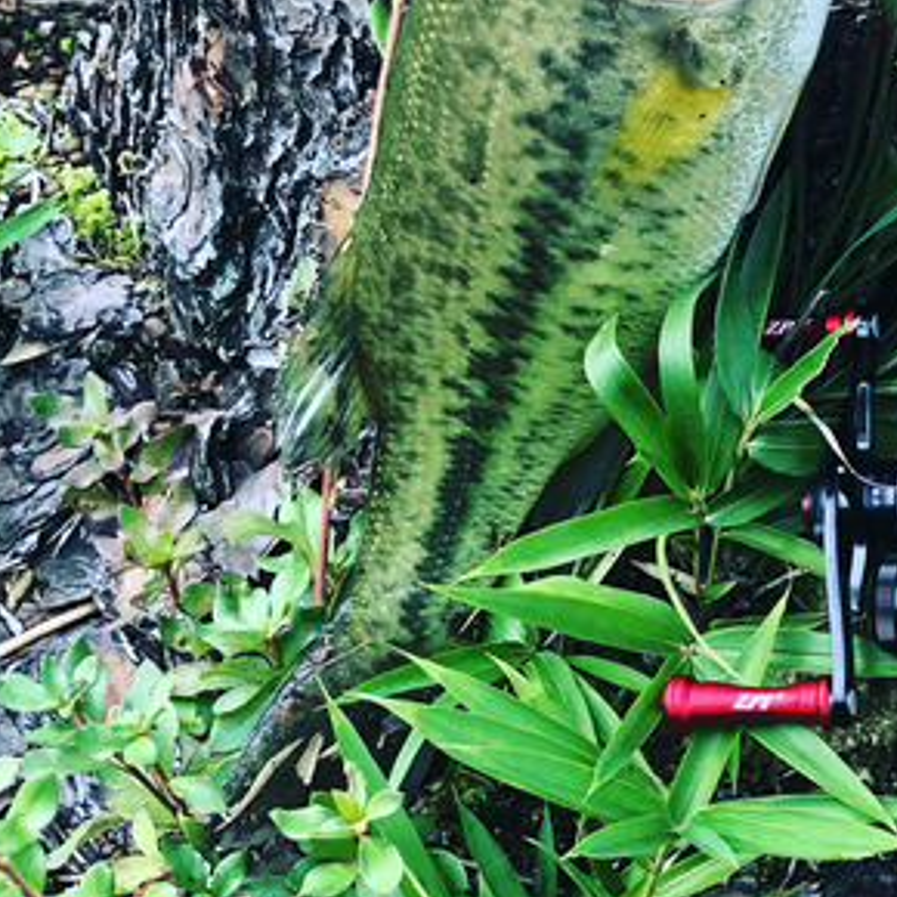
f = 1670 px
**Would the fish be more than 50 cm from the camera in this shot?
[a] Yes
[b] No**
b

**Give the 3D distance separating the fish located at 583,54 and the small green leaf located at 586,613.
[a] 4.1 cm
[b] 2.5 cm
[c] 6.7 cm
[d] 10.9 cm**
d

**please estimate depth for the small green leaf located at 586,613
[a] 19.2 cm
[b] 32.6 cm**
b

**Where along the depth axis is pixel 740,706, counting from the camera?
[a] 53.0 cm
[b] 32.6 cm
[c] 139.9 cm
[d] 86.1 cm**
b

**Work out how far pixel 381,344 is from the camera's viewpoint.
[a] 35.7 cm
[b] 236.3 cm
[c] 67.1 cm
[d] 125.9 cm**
a

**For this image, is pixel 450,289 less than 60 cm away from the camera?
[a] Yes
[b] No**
a

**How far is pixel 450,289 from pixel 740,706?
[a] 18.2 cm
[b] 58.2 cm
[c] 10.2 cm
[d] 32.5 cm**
c

